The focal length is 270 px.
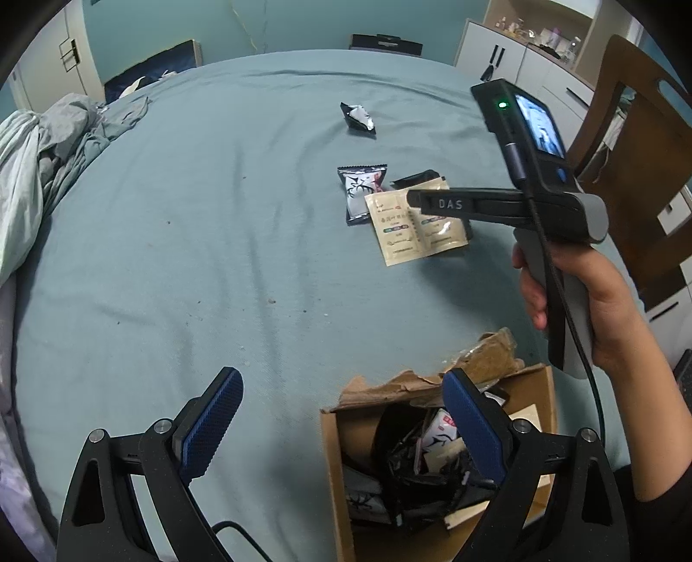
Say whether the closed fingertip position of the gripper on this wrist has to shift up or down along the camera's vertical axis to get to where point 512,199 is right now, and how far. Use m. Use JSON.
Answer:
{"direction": "up", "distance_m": 0.090}

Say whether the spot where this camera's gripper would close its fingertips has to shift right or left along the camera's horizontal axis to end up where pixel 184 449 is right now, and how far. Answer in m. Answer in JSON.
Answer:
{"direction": "left", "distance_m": 0.048}

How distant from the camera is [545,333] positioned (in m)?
0.16

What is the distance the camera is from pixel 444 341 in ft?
0.76

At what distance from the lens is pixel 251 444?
18.1 cm

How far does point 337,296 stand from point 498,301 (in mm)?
172

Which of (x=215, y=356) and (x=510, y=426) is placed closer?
(x=510, y=426)

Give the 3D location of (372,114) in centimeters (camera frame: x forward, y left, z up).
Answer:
(37.6, -4.9, 30.6)

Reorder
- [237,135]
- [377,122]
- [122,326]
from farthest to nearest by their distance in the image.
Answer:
1. [377,122]
2. [237,135]
3. [122,326]

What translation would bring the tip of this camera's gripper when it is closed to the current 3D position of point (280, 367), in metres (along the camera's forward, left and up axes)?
(0.078, 0.052, -0.024)

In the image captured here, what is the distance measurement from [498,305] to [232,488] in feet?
1.01

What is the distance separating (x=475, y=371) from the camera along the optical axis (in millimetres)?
139

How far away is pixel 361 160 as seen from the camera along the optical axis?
1.044 ft

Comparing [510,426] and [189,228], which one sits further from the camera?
[189,228]

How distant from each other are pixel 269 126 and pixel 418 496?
1.535 feet

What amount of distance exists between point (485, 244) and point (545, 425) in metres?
0.21

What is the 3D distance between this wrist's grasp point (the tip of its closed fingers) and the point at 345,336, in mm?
95

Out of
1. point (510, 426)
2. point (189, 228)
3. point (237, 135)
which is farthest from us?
point (237, 135)

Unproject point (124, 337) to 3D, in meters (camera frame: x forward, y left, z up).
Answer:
(0.199, 0.220, -0.042)

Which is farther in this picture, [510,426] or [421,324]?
[421,324]

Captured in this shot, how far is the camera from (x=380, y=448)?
0.16 metres

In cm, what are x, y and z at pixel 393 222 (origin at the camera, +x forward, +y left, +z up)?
(26.1, -5.0, 7.3)

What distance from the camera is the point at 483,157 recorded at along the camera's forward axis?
357 mm

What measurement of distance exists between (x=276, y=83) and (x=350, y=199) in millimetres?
403

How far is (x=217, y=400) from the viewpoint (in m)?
0.09

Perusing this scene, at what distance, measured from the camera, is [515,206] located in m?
0.12

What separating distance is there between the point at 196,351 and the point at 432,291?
22.6 centimetres
